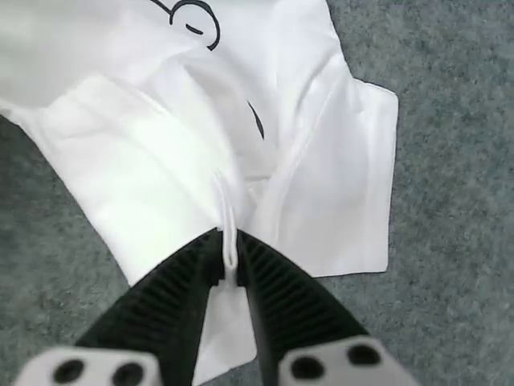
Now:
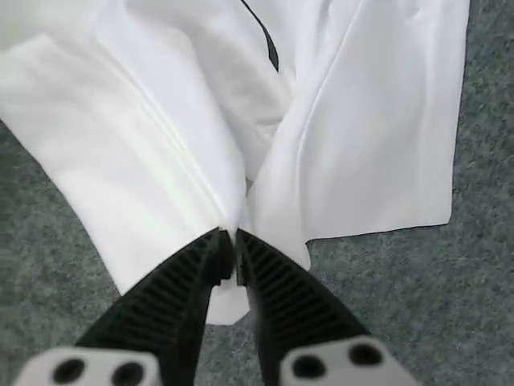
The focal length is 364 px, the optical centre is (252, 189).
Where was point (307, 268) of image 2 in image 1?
hidden
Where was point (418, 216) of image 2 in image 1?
[363, 264]
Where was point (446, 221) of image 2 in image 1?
[385, 269]
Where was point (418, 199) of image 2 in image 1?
[363, 249]
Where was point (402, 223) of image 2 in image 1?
[351, 268]
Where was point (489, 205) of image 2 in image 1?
[417, 258]
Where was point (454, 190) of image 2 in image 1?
[389, 245]
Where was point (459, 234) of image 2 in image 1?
[395, 281]
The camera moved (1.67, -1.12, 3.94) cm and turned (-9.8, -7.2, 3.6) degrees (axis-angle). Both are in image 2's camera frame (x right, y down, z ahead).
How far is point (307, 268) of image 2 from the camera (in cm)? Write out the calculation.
In image 1: hidden, so can't triangulate
Depth by eye ≈ 18.8 cm
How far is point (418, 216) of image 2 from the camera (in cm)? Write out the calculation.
In image 1: (363, 264)
Lens distortion: small
With the camera's turn undone = (363, 264) rotated by (9.8, 7.2, -3.6) degrees = (415, 194)
Disparity in y = 194 - 216 = -22 px
Pixels from centre = 194 - 189 = 5 px
Depth = (focal length · move down - pixels from centre · move ahead) / disparity = (364 · (-1.12) - 5 · 3.94) / (-22) = (-407.68 - 19.7) / (-22) = -427.38 / (-22) = 19.4 cm
